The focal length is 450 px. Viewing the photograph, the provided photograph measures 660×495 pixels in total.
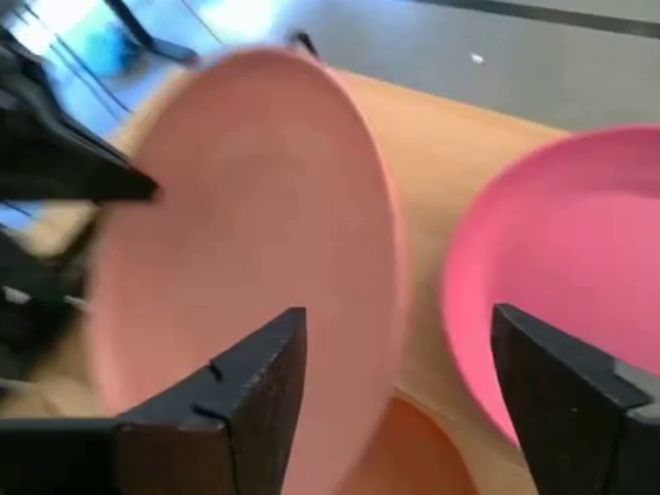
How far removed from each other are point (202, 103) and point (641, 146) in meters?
0.230

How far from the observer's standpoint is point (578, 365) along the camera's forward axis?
7.0 cm

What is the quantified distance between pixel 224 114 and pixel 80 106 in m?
2.419

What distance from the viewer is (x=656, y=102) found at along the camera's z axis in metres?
1.211

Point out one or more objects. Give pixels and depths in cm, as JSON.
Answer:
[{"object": "magenta plate", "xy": [624, 275], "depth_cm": 22.0}, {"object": "pink plate", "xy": [239, 234], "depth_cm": 20.8}]

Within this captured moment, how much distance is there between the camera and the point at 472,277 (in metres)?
0.234

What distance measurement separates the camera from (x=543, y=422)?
78 mm

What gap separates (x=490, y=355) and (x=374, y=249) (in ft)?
0.343

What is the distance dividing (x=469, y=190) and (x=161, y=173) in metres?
0.182

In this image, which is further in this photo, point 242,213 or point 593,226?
point 593,226

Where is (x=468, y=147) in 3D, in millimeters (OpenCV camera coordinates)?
(93, -67, 293)

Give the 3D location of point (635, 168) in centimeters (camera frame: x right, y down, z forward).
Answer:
(16.8, -4.3, 23.3)

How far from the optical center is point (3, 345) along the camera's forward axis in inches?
20.22

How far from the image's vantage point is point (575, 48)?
1.386 metres

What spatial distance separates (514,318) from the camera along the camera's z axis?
0.092 m

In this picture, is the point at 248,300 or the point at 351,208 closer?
the point at 351,208

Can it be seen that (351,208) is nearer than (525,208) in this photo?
Yes

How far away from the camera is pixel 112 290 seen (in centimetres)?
23.4
